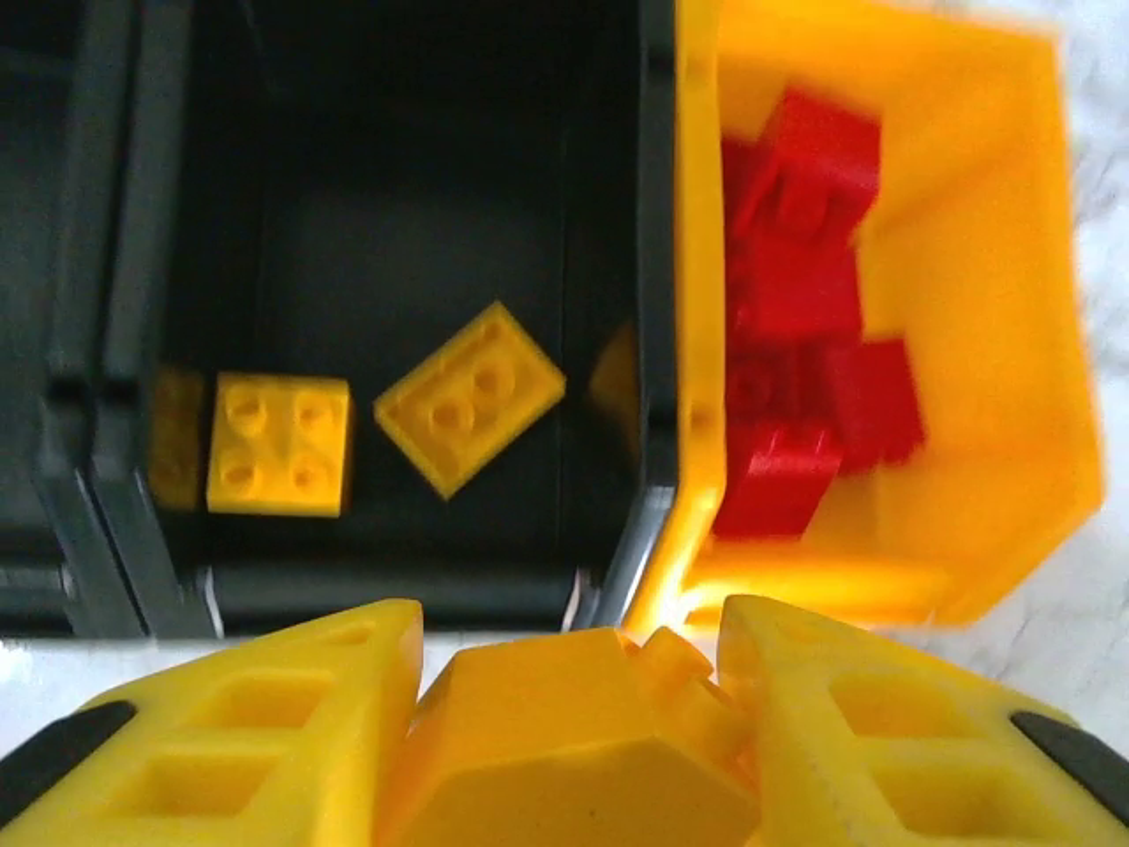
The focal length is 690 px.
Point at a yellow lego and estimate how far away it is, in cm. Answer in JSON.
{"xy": [477, 396], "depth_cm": 20.5}
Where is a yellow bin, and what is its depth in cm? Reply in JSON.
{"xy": [965, 269], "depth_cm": 21.9}
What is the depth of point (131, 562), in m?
0.15
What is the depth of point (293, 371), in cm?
21.3
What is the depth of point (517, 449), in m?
0.23
